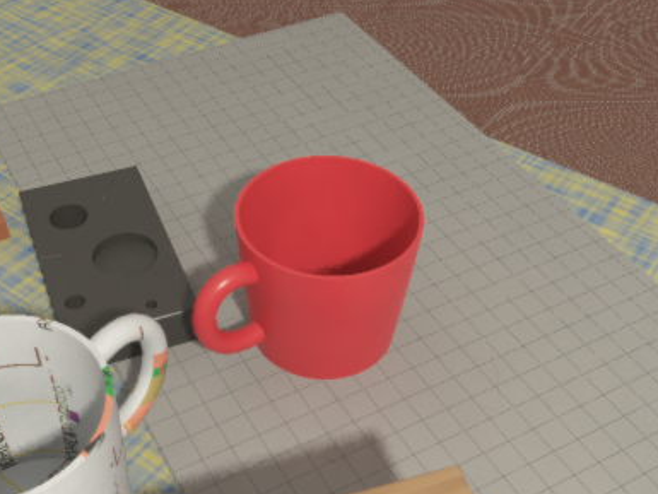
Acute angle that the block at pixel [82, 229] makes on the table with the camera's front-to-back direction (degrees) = 26
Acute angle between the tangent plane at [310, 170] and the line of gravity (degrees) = 3
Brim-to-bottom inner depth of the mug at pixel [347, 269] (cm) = 6.5
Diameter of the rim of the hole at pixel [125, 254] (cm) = 3.1
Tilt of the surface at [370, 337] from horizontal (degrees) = 84
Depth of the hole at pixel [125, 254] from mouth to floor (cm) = 0.5
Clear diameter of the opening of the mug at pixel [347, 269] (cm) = 7.5
